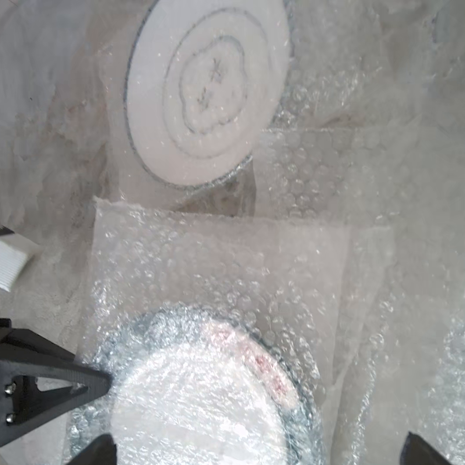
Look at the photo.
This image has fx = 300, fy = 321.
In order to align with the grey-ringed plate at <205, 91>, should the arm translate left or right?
left
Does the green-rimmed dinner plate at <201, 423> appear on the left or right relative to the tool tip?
left
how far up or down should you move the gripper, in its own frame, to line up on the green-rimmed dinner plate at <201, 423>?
12.8 cm down
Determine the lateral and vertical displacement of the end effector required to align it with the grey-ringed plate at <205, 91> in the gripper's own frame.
5.3 cm left, 10.5 cm up
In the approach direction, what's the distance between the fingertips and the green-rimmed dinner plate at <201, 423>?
10.4 cm
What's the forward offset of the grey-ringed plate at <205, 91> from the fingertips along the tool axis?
25.9 cm
